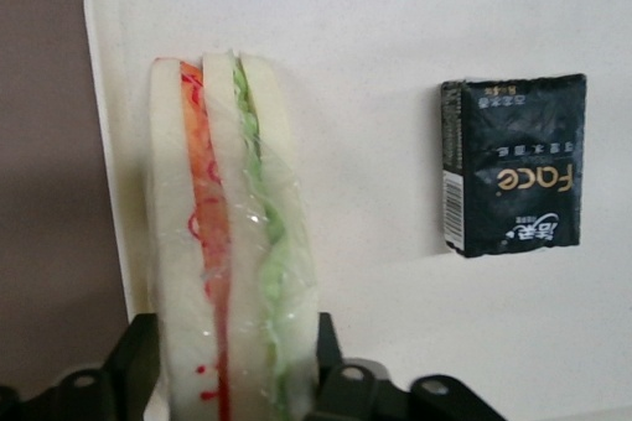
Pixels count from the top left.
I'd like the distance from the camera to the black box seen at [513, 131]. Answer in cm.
19.1 centimeters.

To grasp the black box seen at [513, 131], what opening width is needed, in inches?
2.1 inches.

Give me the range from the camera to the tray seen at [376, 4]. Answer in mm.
204 millimeters.

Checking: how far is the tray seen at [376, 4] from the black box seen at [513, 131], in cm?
7.8 centimeters.

